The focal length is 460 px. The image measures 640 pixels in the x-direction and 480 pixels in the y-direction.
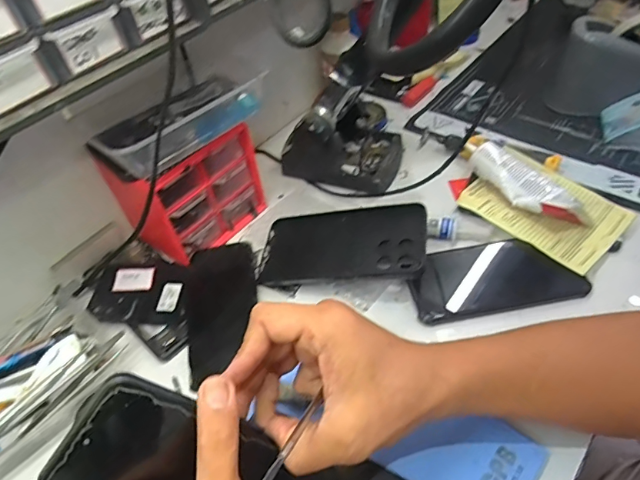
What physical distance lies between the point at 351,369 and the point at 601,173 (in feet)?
1.44

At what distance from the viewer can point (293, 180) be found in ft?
1.89

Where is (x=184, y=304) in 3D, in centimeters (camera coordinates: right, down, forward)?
(-13.4, 6.3, 45.3)

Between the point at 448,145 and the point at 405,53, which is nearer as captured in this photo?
the point at 405,53

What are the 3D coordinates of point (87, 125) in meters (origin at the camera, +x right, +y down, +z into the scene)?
(-0.229, -0.113, 0.452)

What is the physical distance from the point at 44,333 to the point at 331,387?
31.5cm

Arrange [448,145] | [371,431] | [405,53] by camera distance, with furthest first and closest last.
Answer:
1. [448,145]
2. [405,53]
3. [371,431]

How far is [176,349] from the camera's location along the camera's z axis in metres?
0.43

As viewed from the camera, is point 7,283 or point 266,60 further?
point 266,60

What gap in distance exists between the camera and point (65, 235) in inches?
18.67

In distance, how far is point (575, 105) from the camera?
677mm

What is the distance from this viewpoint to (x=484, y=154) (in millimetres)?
519

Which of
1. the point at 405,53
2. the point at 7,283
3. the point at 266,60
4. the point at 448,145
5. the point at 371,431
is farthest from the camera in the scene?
the point at 266,60

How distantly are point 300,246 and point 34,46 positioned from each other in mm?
283

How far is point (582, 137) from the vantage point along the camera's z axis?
590 millimetres

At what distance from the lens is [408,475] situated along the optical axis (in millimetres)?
336

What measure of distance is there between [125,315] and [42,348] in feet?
0.24

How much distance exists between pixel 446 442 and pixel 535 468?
6.3 cm

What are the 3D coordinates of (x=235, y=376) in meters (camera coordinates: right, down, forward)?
(-0.050, 0.081, 0.274)

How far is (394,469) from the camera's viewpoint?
33.8cm

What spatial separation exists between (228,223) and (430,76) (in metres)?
0.41

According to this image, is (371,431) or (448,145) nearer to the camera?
(371,431)

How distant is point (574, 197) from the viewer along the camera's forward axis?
0.47 metres
